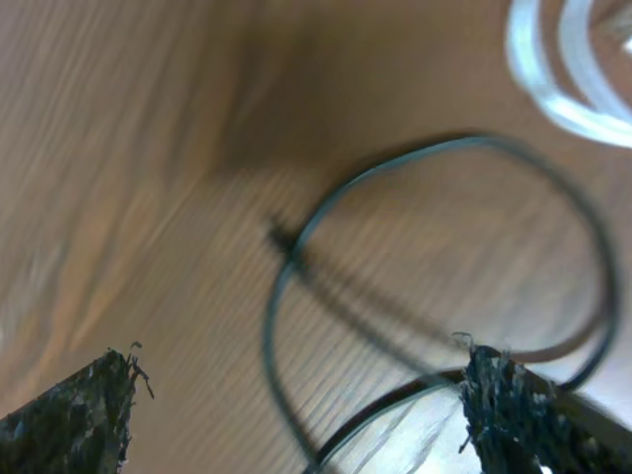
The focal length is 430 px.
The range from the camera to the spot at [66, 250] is 226 millimeters.
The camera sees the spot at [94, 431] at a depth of 74 millimeters.
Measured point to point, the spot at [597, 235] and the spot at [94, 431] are 186 millimeters apart.
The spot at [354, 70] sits 192 millimeters from the camera.
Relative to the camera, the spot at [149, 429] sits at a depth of 220 millimeters.
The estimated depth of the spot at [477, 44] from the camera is 182 millimeters.
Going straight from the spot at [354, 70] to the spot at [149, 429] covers 208 millimeters.
